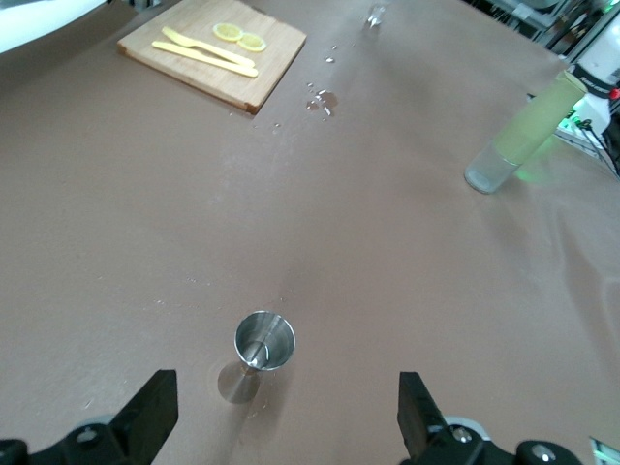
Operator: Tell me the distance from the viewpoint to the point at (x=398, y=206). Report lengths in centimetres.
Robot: Around 61.8 centimetres
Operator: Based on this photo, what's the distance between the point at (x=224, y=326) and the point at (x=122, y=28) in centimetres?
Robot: Around 56.1 centimetres
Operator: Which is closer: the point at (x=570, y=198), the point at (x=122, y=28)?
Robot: The point at (x=122, y=28)
